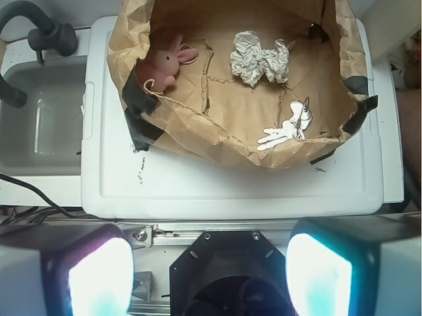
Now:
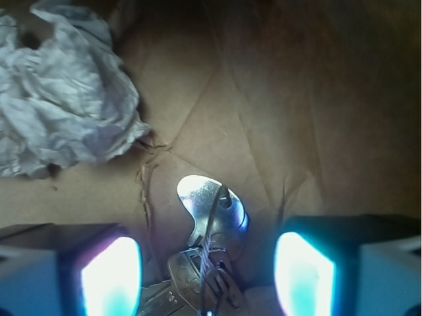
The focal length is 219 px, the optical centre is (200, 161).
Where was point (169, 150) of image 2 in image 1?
[291, 90]
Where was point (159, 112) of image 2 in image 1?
[290, 78]
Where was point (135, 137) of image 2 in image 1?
[286, 80]
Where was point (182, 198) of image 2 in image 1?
[291, 106]
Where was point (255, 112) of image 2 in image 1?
[323, 85]
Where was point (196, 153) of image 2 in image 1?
[299, 94]
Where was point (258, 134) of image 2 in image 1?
[322, 93]
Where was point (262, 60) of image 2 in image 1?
[329, 69]
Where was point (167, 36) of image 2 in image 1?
[299, 55]
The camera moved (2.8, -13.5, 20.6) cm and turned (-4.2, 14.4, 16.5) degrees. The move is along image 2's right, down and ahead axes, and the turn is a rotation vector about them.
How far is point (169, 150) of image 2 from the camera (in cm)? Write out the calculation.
In image 1: (291, 90)
Lens distortion: small
Corrected for the turn = (291, 90) rotated by (4.2, -14.4, -16.5) degrees = (209, 62)
Parallax in y = 62 - 150 = -88 px
Pixels from centre = 62 - 161 = -99 px
Depth = (focal length * move down - pixels from centre * move ahead) / parallax = (219 * (-13.5) - (-99) * 20.6) / (-88) = (-2956.5 - (-2039.4)) / (-88) = -917.1 / (-88) = 10.4 cm
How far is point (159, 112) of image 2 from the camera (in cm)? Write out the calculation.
In image 1: (290, 78)
Lens distortion: small
Corrected for the turn = (290, 78) rotated by (4.2, -14.4, -16.5) degrees = (205, 50)
Parallax in y = 50 - 112 = -62 px
Pixels from centre = 50 - 161 = -111 px
Depth = (focal length * move down - pixels from centre * move ahead) / parallax = (219 * (-13.5) - (-111) * 20.6) / (-62) = (-2956.5 - (-2286.6)) / (-62) = -669.9 / (-62) = 10.8 cm
